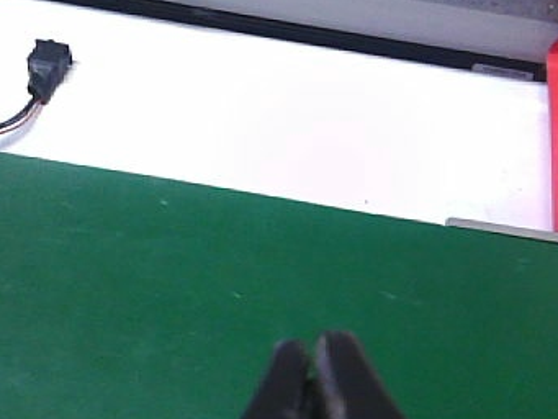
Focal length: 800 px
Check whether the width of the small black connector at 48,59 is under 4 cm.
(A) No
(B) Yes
(B) Yes
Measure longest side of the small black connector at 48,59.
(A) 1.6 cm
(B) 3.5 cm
(B) 3.5 cm
